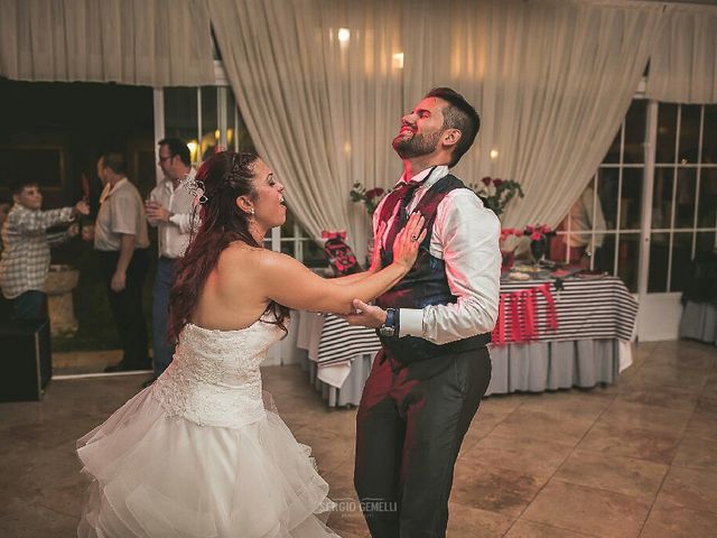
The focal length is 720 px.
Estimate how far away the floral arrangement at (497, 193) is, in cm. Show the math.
Opposite edges: (480, 179), (505, 211)
Real size ≈ 29.9 cm
Size in pixels = √((505 - 480)² + (211 - 179)²) = 41 px
Depth = focal length · real size / size in pixels = 720 · 29.9 / 41 = 525.1 cm
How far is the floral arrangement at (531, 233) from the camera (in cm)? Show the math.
Opposite edges: (501, 235), (554, 232)
Real size ≈ 37.2 cm
Size in pixels = √((554 - 501)² + (235 - 232)²) = 53 px
Depth = focal length · real size / size in pixels = 720 · 37.2 / 53 = 505.4 cm
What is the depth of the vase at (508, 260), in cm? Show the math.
Opposite edges: (508, 251), (507, 272)
Real size ≈ 13.7 cm
Size in pixels = √((508 - 507)² + (272 - 251)²) = 21 px
Depth = focal length · real size / size in pixels = 720 · 13.7 / 21 = 469.7 cm
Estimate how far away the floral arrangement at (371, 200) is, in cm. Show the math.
Opposite edges: (352, 185), (379, 203)
Real size ≈ 22.7 cm
Size in pixels = √((379 - 352)² + (203 - 185)²) = 32 px
Depth = focal length · real size / size in pixels = 720 · 22.7 / 32 = 510.8 cm
